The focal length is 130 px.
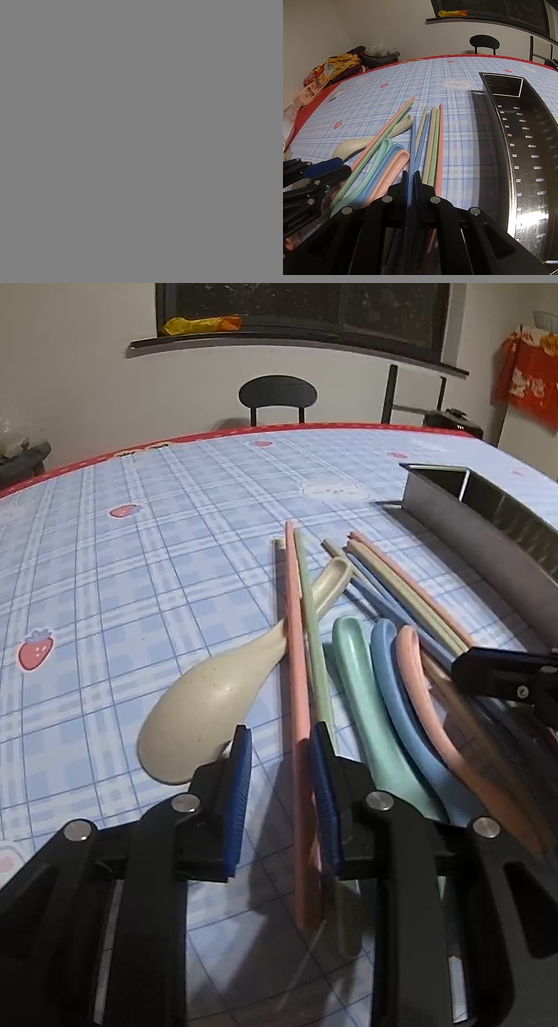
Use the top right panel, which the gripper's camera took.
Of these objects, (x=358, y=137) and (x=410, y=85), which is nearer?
(x=358, y=137)

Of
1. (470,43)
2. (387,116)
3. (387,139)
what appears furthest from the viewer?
(470,43)

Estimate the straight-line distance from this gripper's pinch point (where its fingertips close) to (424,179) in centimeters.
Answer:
1.5

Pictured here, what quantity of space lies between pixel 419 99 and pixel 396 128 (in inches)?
3.44

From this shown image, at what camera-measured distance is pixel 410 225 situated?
9.9 cm

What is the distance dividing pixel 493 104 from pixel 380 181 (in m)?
0.15

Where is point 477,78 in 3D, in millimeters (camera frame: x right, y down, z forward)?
(134, -137, 262)

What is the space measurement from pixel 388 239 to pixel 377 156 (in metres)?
0.10

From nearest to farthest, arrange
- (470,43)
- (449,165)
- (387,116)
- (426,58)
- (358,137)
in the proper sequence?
(449,165)
(358,137)
(387,116)
(426,58)
(470,43)

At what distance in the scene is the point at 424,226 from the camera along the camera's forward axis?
2.59 inches

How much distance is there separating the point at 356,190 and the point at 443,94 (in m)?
0.21

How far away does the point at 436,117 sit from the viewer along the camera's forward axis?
0.19 m

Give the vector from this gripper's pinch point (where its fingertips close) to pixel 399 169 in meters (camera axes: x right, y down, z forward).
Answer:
(-0.014, -0.004, 0.012)

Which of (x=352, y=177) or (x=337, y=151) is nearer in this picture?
(x=352, y=177)

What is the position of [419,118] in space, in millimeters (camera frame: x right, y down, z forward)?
(-1, -29, 202)

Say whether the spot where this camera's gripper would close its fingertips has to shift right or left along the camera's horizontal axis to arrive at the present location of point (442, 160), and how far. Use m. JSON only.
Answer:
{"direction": "right", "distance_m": 0.033}

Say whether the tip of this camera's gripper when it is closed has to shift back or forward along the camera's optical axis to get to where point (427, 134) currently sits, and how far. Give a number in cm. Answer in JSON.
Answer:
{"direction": "forward", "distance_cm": 5.0}

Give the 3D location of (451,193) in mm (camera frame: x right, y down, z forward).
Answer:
(32, 55, 119)

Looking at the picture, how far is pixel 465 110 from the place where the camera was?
195mm

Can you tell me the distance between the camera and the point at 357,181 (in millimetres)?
146

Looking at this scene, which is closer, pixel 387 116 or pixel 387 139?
pixel 387 139

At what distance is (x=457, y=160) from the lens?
0.468 feet

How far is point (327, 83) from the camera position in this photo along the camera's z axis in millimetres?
621

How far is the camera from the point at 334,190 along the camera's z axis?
0.14 m

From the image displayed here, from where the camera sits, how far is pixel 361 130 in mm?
214

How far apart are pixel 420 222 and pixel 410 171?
0.236 ft

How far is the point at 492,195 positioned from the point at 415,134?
12.3 centimetres
